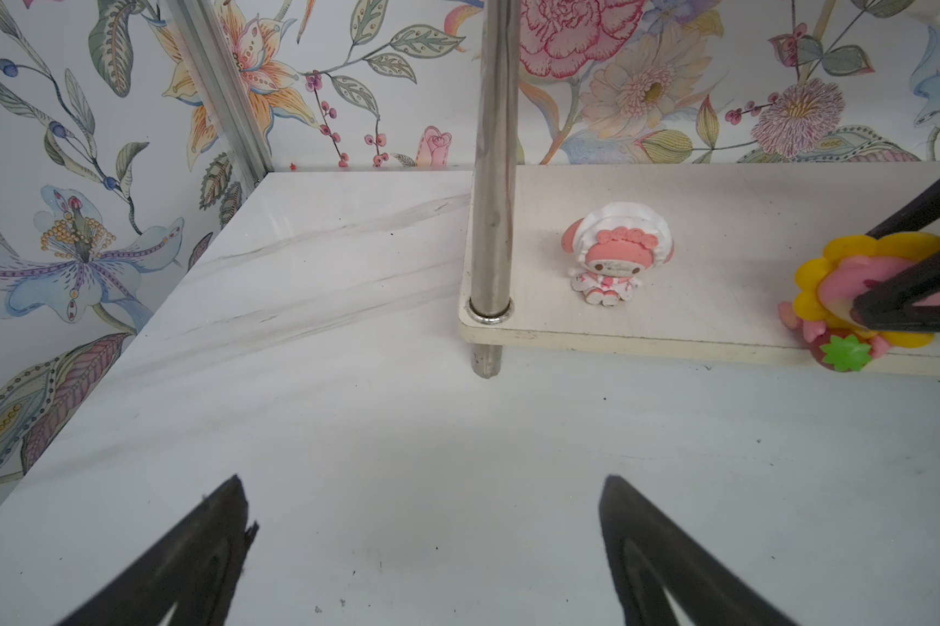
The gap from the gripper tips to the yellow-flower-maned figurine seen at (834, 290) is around 224 mm.
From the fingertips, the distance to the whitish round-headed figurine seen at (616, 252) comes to 168 mm.
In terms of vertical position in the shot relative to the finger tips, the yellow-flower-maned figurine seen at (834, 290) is further up.
